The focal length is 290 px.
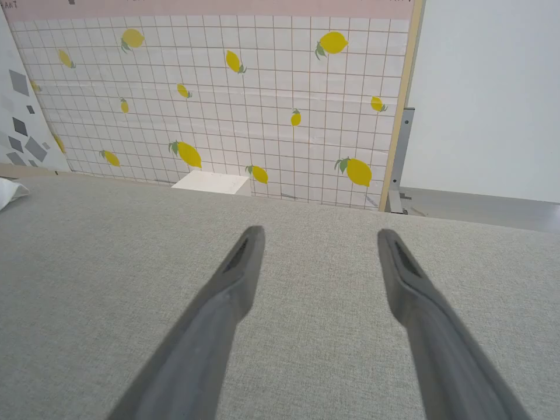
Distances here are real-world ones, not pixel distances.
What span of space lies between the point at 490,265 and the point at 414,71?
76.3 cm

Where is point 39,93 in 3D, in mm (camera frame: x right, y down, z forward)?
(-862, -420, 1097)

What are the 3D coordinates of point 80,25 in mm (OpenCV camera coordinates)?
(-608, -562, 914)

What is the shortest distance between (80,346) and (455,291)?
349mm

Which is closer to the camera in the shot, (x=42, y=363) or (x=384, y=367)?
(x=384, y=367)

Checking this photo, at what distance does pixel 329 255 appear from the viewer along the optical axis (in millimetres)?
335

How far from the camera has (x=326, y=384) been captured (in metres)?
0.213

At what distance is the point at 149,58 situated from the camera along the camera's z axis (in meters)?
0.908

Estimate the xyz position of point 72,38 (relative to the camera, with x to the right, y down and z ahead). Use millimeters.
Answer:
(-649, -538, 944)

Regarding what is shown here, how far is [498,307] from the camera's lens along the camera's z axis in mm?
262

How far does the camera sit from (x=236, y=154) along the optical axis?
0.998 m

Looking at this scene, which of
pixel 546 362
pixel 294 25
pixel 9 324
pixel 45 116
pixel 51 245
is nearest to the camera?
pixel 546 362

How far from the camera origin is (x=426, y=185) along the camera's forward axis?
104.2cm

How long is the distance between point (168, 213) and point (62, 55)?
0.936m

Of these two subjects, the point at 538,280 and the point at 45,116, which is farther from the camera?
the point at 45,116

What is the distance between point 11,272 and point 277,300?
11.57 inches

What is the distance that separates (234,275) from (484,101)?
1070 millimetres

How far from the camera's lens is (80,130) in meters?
1.135

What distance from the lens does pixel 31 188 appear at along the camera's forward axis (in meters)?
0.525

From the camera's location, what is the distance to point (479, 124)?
0.882 meters

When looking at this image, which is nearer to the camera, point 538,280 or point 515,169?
point 538,280

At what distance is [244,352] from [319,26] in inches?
30.53

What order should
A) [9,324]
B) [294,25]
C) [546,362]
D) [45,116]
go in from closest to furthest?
1. [546,362]
2. [9,324]
3. [294,25]
4. [45,116]
